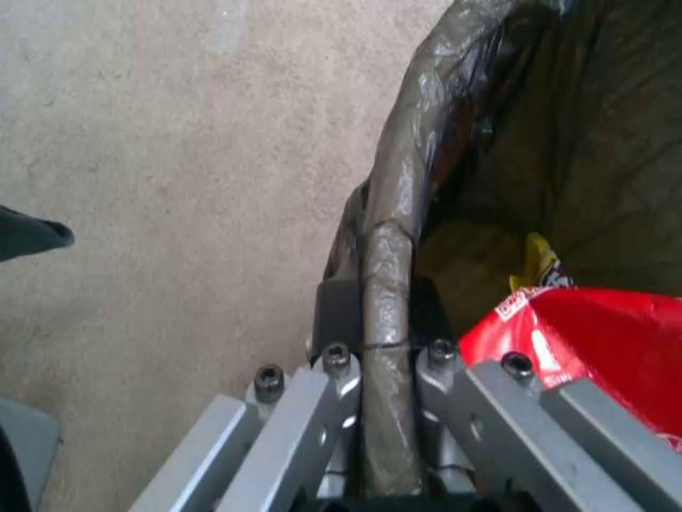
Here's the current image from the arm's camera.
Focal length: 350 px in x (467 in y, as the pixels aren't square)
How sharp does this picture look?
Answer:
It is a little soft and grainy, but the main shapes are still clear.
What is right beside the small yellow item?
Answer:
A shiny red wrapper or bag
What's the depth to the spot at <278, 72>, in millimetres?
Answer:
The camera is 504 mm from the spot at <278, 72>.
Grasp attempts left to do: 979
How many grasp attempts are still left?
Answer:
979 grasp attempts
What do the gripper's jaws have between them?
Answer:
The rim of a bin, covered by a plastic liner
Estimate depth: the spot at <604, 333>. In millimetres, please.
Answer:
Depth: 170 mm.
